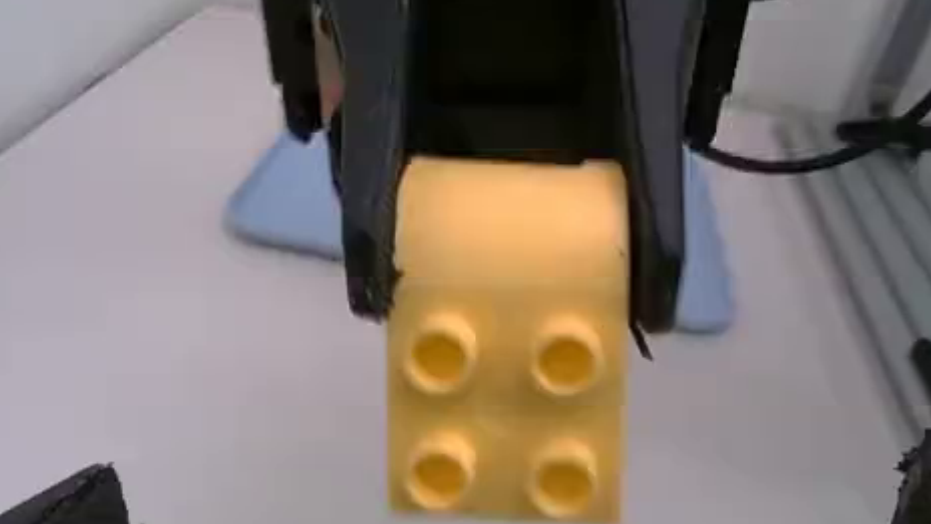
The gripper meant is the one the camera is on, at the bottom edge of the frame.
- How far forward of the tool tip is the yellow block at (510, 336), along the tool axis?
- Roughly 0.5in ahead of the tips.
